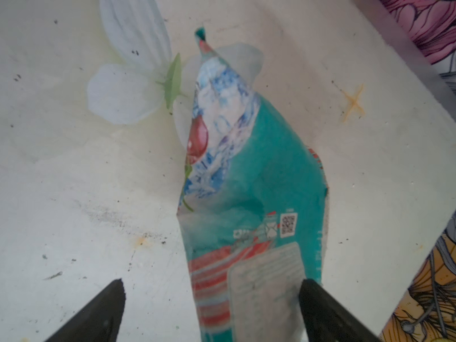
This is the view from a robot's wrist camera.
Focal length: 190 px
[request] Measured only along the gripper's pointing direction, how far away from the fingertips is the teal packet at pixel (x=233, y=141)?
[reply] 0.007 m.
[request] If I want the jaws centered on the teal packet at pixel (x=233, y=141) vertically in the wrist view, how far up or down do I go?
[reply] Up by 0.068 m.
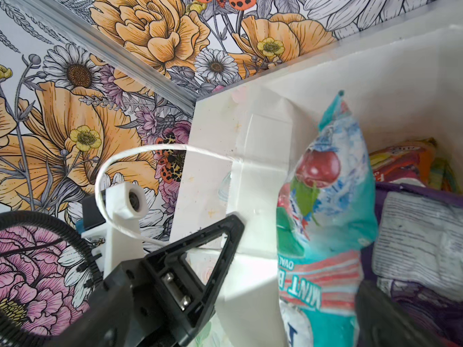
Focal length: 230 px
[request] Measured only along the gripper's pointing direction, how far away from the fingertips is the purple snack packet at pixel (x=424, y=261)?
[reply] 0.036 m.
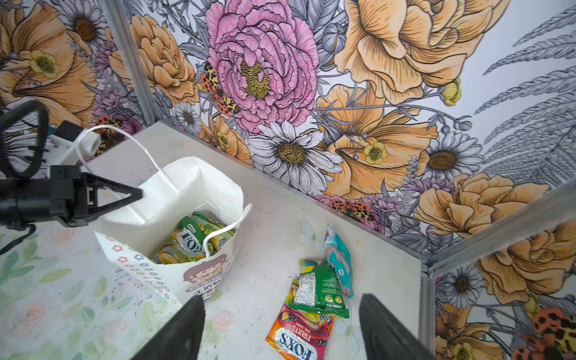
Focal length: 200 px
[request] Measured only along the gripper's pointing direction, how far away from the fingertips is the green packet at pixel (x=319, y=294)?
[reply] 0.257 m.
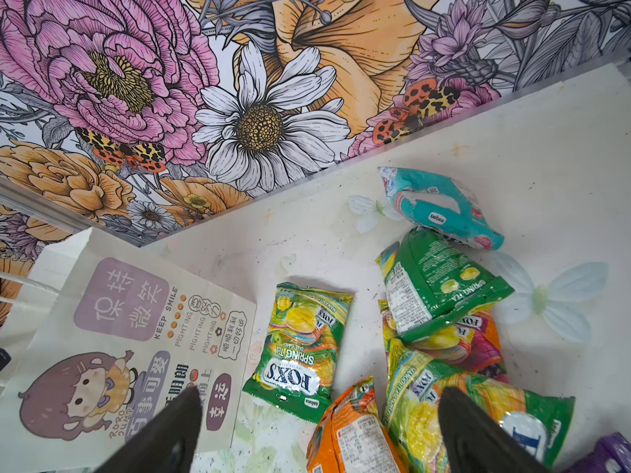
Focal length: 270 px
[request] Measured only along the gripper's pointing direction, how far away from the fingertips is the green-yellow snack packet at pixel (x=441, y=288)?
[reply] 0.168 m.
